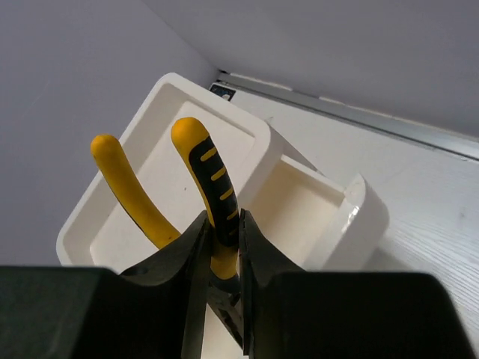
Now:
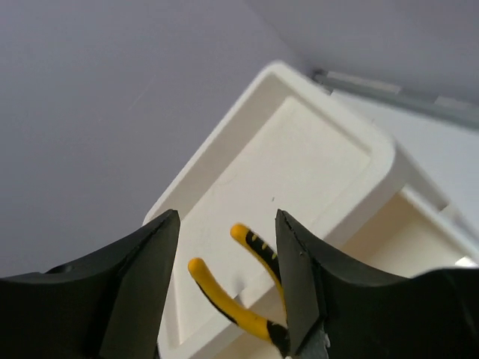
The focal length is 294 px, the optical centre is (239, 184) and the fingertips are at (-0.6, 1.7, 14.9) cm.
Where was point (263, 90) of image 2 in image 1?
[161, 96]
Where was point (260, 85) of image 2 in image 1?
[159, 92]
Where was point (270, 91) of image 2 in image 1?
[169, 97]
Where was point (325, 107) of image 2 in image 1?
[217, 108]
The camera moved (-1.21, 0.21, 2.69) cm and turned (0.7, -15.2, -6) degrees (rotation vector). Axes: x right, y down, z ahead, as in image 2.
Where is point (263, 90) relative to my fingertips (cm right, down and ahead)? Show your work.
Same point in image 1: (161, 96)
Lens distortion: small, but the parallax is too slight for a reliable depth
Estimated depth ≈ 32.5 cm
Right of the camera = (x - centre x) × depth / focal length = (263 - 239) × 32.5 / 294 = 2.7 cm
Down from the camera = (y - centre y) × depth / focal length = (90 - 184) × 32.5 / 294 = -10.4 cm
From the fingertips = (right, down, depth) - fingertips = (2.7, -10.4, 32.5) - (-0.6, 1.7, 14.9) = (3.3, -12.1, 17.6) cm
Between the fingers? no
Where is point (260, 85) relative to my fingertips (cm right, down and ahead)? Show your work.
Same point in image 1: (159, 92)
Lens distortion: small
Corrected for the turn = (159, 92) rotated by (-0.7, 15.2, 6) degrees = (248, 95)
Disparity in x = 248 - 260 = -12 px
Pixels from centre = 248 - 239 = 9 px
Depth = (focal length × move right - pixels from centre × move ahead) / disparity = (294 × (-1.21) - 9 × 2.69) / (-12) = (-355.74 - 24.21) / (-12) = -379.95 / (-12) = 31.7 cm
Right of the camera = (x - centre x) × depth / focal length = (260 - 239) × 31.7 / 294 = 2.3 cm
Down from the camera = (y - centre y) × depth / focal length = (85 - 184) × 31.7 / 294 = -10.7 cm
From the fingertips = (right, down, depth) - fingertips = (2.3, -10.7, 31.7) - (-0.6, 1.7, 14.9) = (2.9, -12.4, 16.8) cm
Between the fingers? no
